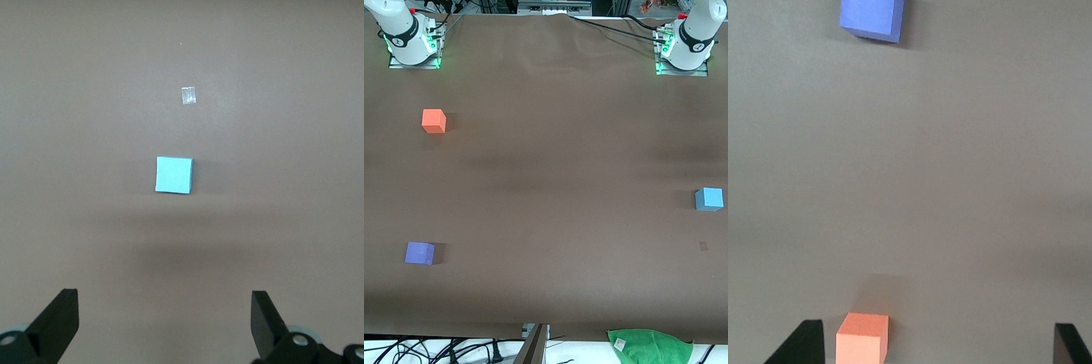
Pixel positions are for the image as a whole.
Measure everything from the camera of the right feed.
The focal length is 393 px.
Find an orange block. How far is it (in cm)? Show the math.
Location: (861, 344)
Edges: (835, 342), (888, 346)
Span in pixels = √((888 − 835)² + (346 − 342)²) = 53 px
Actual span ≈ 7.4 cm
Depth = focal length × actual span ÷ span in pixels = 393 × 7.4 ÷ 53 = 54.9 cm
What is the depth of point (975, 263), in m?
0.57
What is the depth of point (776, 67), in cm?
51.2
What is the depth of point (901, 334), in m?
0.60
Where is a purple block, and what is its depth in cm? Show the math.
Location: (872, 6)
Edges: (841, 3), (903, 11)
Span in pixels = √((903 − 841)² + (11 − 3)²) = 63 px
Actual span ≈ 7.3 cm
Depth = focal length × actual span ÷ span in pixels = 393 × 7.3 ÷ 63 = 45.5 cm
